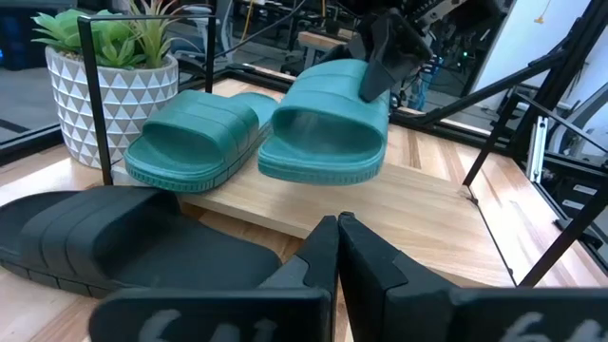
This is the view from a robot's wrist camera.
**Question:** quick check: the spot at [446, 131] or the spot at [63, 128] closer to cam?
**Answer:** The spot at [63, 128]

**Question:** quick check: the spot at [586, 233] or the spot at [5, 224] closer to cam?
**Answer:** The spot at [5, 224]

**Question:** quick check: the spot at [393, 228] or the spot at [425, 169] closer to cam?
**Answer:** The spot at [393, 228]

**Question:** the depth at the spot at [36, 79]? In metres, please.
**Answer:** Roughly 2.467 m

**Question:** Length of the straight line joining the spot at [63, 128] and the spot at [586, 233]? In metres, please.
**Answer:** Roughly 0.744 m

